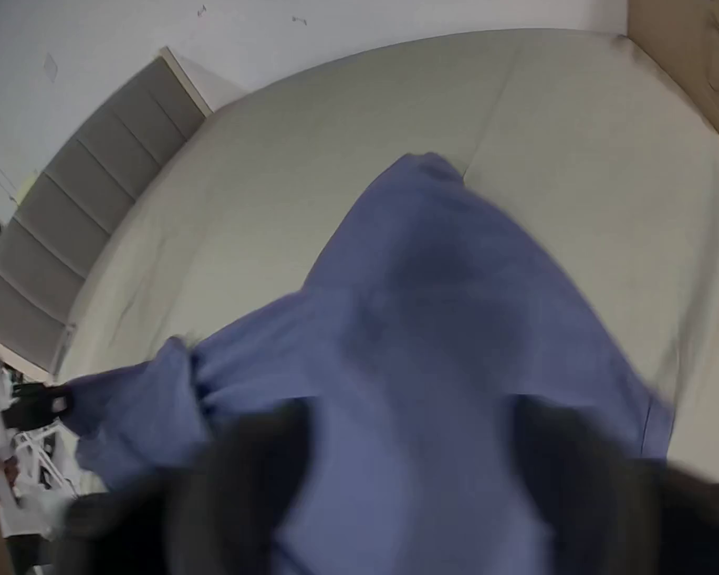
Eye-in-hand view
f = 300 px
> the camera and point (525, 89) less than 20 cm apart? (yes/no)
No
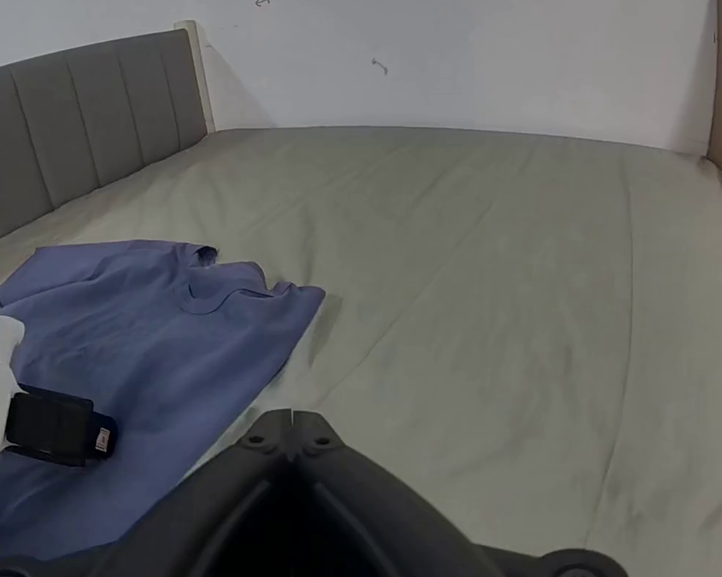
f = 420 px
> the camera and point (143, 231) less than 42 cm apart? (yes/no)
No
